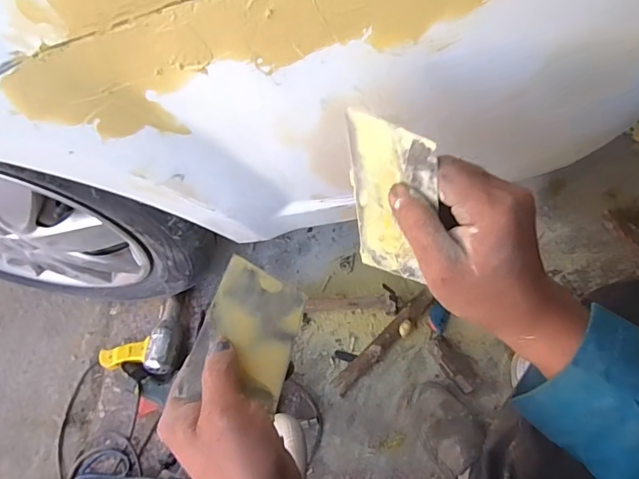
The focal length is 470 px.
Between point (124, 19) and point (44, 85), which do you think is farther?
point (44, 85)

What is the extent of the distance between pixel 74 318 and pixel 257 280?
29.08 inches

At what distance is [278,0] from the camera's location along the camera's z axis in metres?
0.328

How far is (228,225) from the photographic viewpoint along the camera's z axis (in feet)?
1.977

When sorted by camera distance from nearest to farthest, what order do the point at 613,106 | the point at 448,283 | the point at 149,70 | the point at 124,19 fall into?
1. the point at 448,283
2. the point at 124,19
3. the point at 149,70
4. the point at 613,106

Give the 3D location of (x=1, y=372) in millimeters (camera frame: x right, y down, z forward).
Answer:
(-631, 264, 952)

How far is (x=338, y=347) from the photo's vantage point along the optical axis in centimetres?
91.0

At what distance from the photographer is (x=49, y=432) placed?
0.884 meters

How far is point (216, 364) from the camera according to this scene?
0.337m

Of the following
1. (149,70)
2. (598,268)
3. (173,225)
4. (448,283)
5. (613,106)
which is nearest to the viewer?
(448,283)

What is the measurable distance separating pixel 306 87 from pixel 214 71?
0.076m

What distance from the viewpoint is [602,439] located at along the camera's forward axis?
32.0cm

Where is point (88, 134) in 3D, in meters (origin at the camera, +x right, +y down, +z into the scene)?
(-0.208, -0.094, 0.433)

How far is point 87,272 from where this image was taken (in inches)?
32.36

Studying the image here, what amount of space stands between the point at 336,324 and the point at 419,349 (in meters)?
0.167

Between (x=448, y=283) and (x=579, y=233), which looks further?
(x=579, y=233)

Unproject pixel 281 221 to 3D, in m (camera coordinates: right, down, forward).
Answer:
(-0.051, -0.023, 0.632)

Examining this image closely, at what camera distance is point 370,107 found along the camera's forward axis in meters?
0.420

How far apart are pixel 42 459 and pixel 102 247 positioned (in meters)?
0.443

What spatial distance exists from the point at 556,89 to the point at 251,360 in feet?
1.152

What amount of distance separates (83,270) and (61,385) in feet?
0.893

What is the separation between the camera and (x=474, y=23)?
34.4cm
